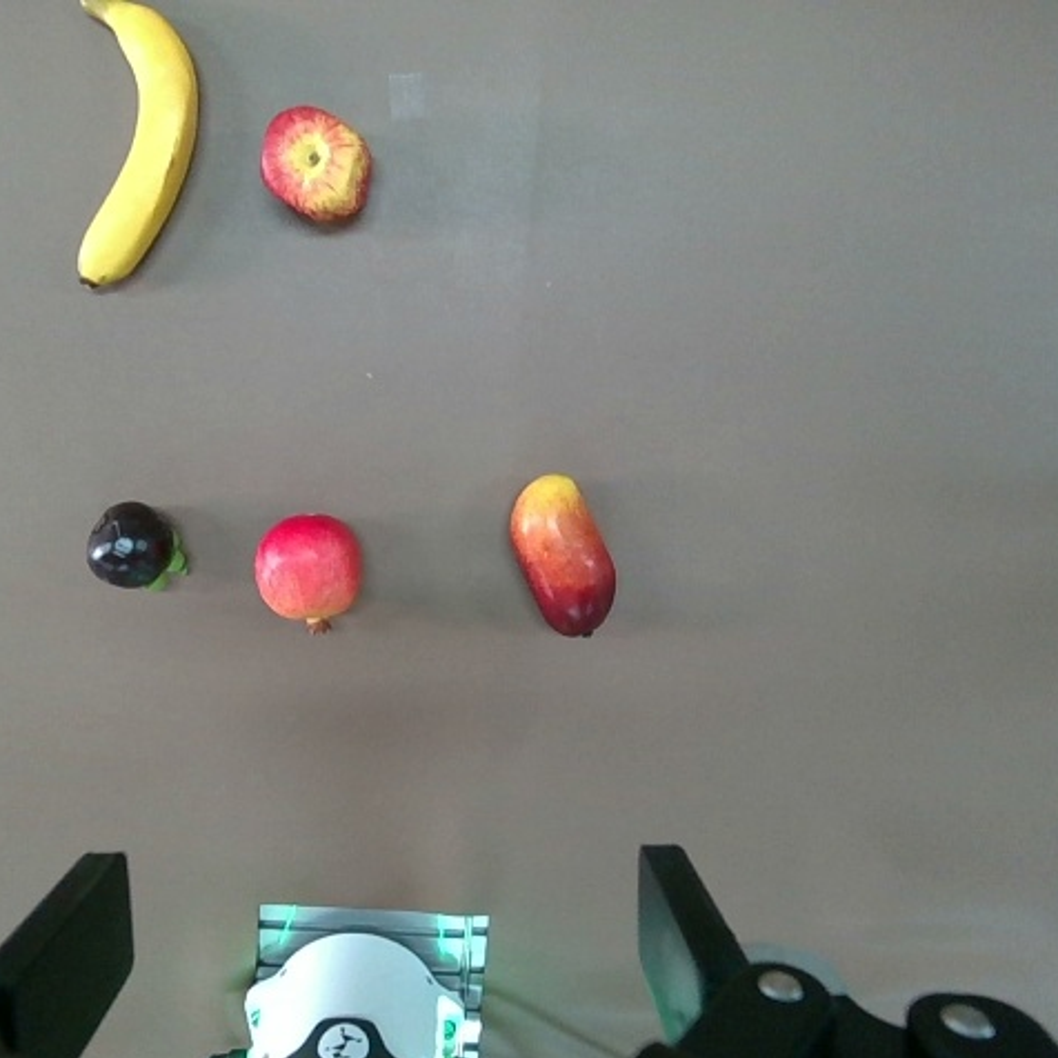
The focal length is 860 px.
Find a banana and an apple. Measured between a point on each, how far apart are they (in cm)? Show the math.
Banana: pixel (150, 183), depth ≈ 57.3 cm
Apple: pixel (316, 165), depth ≈ 54.8 cm
Offset in the image plane ≈ 11.5 cm
Depth offset = 57.3 - 54.8 = 2.5 cm
Straight-line distance = √(offset in the image plane² + depth offset²) = √(11.5² + 2.5²) = 11.8 cm
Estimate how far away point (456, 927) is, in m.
0.739
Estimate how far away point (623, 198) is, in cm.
60.6
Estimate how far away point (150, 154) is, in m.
0.569
